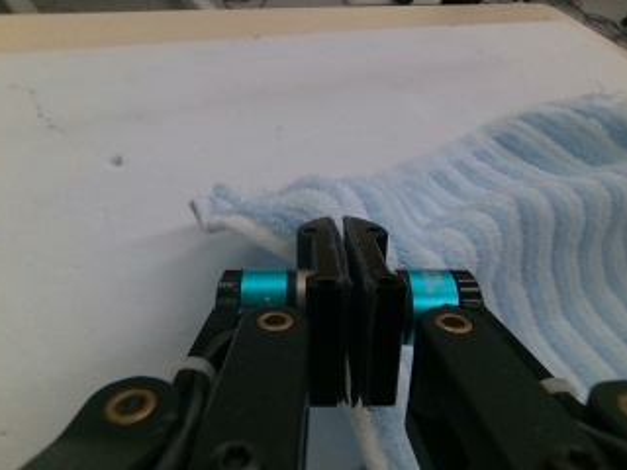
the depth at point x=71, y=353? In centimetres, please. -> 12.9 centimetres.
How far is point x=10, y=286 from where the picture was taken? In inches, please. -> 5.4 inches.
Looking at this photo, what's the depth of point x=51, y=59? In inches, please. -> 8.5 inches.
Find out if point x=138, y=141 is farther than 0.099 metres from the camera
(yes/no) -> Yes.
